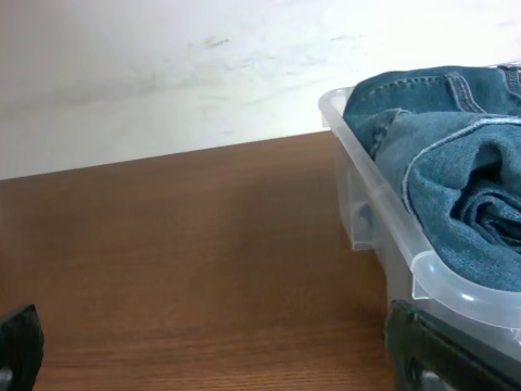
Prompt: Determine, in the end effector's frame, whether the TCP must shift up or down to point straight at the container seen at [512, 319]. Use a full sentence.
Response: In the gripper's own frame, pointing straight at the container seen at [512, 319] requires the gripper to move down.

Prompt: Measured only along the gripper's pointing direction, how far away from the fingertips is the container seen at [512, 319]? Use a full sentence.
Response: Depth-wise, along the approach, the container seen at [512, 319] lies in front of the fingers by 0.022m.

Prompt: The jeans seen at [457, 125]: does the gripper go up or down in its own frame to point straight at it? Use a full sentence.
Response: For pointing at the jeans seen at [457, 125], the required vertical shift in gripper coordinates is up.

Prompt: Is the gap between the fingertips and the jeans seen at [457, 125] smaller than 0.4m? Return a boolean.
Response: true

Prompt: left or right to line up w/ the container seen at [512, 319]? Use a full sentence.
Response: The container seen at [512, 319] is positioned to the gripper's right.

